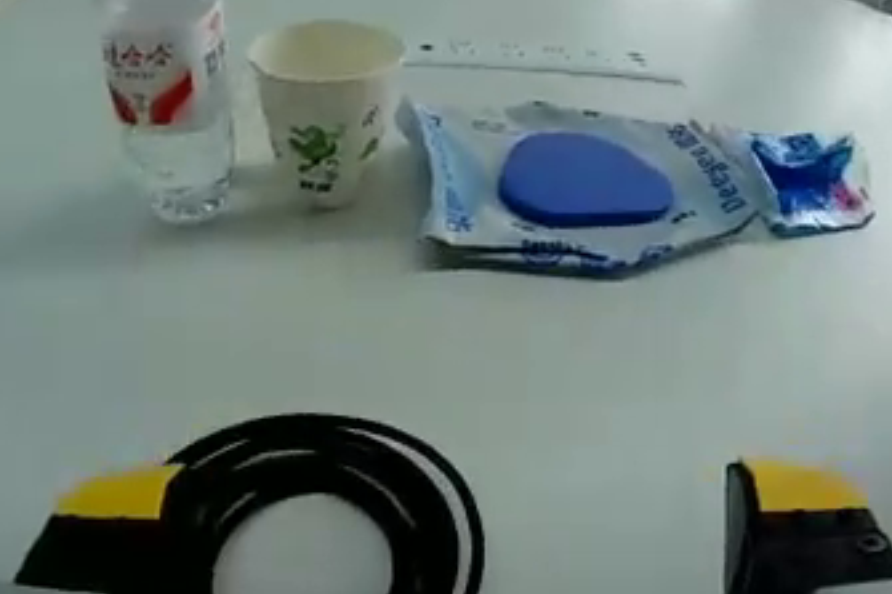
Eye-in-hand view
Operator: Would a robot that believes the paper cup seen at 350,91 is further right than the blue lid seen at 563,179 in this view be mistaken?
Robot: yes
Operator: If a scanner read this picture from top to bottom, which of the blue lid seen at 563,179 or the power strip seen at 504,57 would get scanned last?
Robot: the blue lid
Operator: If depth is the z coordinate along the optical axis, pointing away from the lens, is the depth of the power strip seen at 504,57 lower than that of the paper cup seen at 350,91?
Robot: no
Operator: If a sensor reports each object's distance from the lens in meters, which reading would be lower, the paper cup seen at 350,91 or the power strip seen at 504,57?
Robot: the paper cup
Operator: If the blue lid seen at 563,179 tows the paper cup seen at 350,91 behind it, which way is the pair heading in the image, left or right?
Robot: right
